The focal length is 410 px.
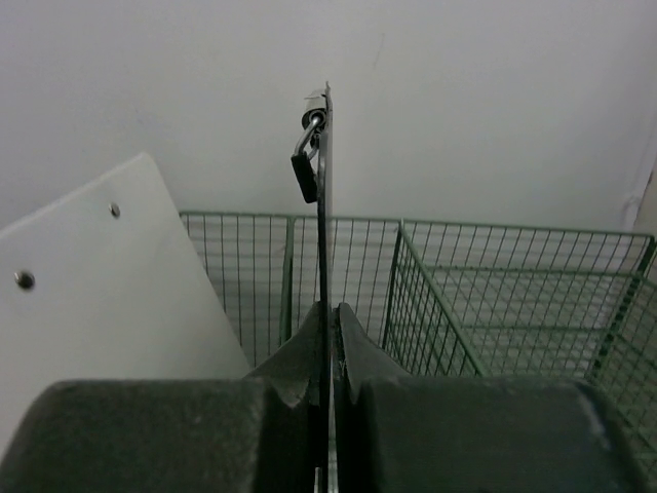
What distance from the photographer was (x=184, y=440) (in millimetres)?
31

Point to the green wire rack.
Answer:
[493, 298]

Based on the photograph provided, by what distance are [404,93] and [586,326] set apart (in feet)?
0.958

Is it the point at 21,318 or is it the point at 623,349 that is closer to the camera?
the point at 21,318

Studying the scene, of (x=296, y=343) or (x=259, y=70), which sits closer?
(x=296, y=343)

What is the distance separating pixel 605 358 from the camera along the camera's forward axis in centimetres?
40.1

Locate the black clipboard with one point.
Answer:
(323, 206)

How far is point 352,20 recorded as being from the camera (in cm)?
27.5

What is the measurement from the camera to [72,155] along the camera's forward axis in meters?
0.286

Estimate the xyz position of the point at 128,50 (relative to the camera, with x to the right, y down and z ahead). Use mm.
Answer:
(-135, -131, 264)

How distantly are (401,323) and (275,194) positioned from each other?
0.142 m

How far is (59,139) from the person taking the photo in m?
0.280

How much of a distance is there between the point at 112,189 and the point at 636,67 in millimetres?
388

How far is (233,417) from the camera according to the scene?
32mm

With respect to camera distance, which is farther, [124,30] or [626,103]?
[626,103]

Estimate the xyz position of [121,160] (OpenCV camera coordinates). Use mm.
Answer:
(-154, -65, 292)

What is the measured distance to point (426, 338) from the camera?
0.804 ft

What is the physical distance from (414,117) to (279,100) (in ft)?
0.336

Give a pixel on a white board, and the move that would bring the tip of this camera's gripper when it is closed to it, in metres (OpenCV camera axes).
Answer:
[113, 298], offset (-0.105, 0.001, 0.047)

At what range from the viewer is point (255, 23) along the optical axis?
26.8 centimetres
